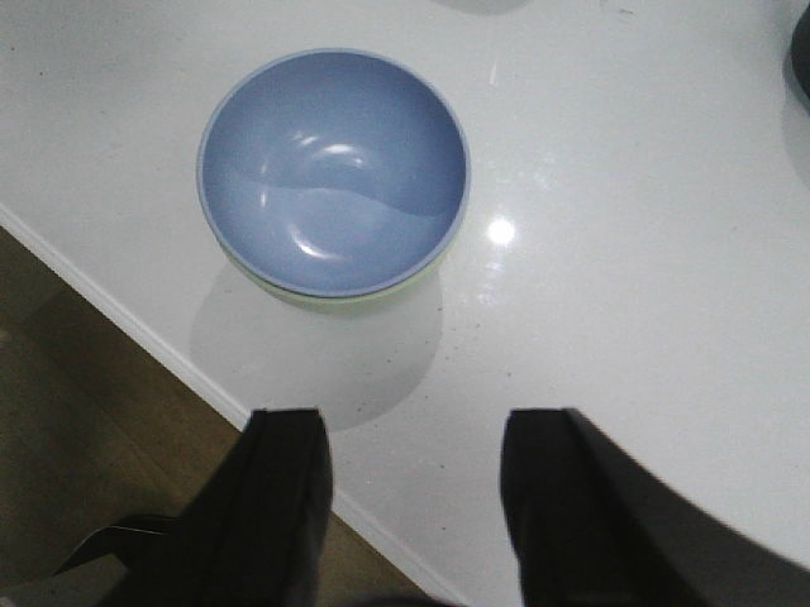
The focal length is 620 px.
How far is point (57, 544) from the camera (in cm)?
100.8
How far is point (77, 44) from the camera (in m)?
0.450
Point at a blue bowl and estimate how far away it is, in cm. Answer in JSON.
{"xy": [333, 173], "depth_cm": 36.9}
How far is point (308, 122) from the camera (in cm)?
35.7
